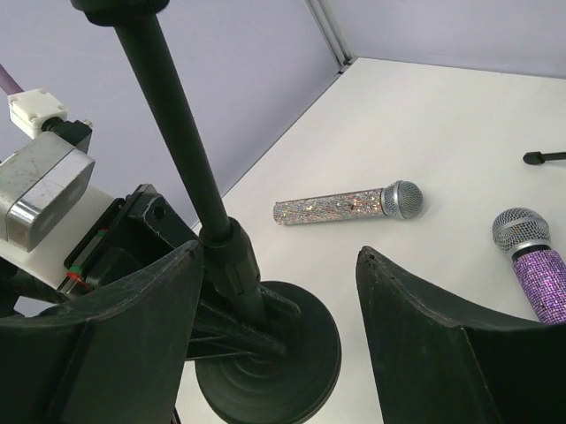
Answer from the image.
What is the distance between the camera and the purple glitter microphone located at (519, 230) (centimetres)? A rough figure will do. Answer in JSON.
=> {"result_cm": 34}
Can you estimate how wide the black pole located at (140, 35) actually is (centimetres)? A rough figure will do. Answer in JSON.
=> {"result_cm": 1}
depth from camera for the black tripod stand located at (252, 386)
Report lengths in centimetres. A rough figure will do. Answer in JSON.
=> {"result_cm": 23}
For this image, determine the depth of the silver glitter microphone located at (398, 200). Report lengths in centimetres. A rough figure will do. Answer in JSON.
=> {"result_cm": 44}
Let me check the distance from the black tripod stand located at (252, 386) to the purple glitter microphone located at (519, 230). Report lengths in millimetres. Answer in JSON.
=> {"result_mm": 294}
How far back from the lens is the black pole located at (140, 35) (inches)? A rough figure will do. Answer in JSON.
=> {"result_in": 4}
